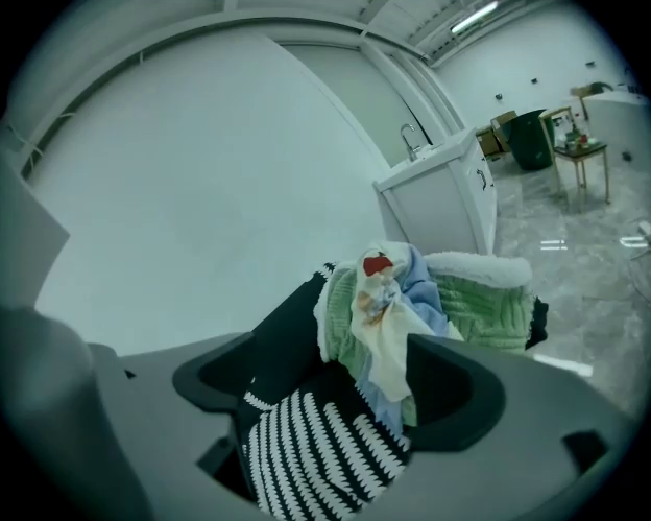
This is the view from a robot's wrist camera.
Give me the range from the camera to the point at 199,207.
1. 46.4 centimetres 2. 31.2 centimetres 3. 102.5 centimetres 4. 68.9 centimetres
1
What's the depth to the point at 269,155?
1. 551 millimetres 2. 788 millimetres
1
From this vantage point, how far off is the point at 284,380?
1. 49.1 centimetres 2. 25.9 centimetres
1
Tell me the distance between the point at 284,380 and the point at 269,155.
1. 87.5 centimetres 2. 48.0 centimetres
1
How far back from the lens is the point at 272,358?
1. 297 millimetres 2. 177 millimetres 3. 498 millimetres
3
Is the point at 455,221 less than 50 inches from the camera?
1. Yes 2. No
1
